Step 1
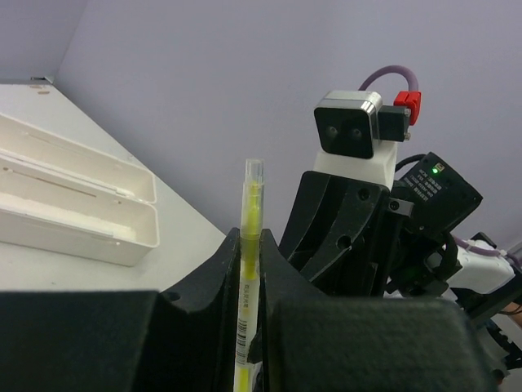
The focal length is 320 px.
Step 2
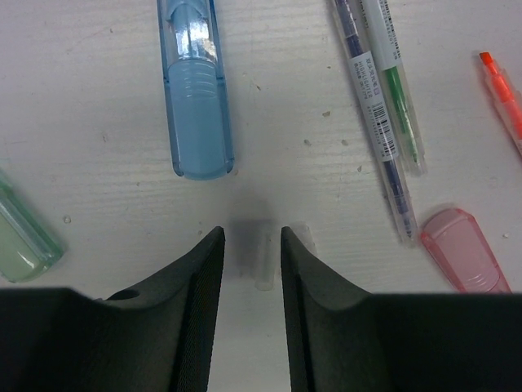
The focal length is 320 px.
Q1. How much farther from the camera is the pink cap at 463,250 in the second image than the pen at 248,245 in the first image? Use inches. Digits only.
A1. 1

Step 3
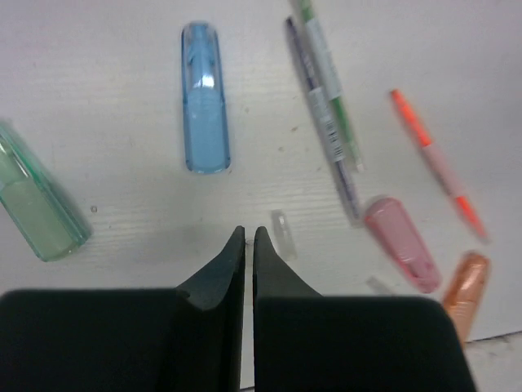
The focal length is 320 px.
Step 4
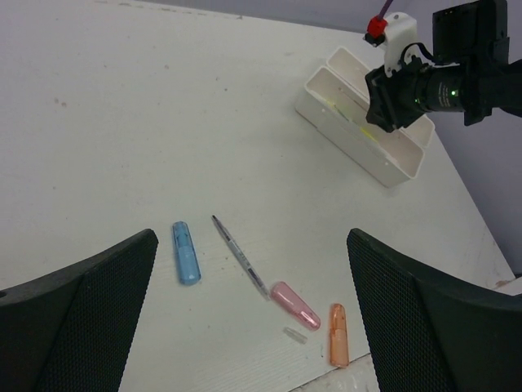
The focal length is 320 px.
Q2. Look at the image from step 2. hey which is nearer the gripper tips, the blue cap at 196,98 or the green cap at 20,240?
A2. blue cap

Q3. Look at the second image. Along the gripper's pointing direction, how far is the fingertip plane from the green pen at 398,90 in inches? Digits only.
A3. 2

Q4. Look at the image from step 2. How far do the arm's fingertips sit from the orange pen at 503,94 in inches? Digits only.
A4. 5

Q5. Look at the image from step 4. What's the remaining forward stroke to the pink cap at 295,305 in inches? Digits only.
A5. 4

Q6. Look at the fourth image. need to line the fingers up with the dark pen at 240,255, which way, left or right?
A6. left

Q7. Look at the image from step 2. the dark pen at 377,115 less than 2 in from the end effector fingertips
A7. nope

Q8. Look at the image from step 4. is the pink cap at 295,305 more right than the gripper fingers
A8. yep

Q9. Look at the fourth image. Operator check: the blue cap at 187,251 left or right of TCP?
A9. left

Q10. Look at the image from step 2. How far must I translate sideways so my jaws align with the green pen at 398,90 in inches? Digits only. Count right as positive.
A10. +3

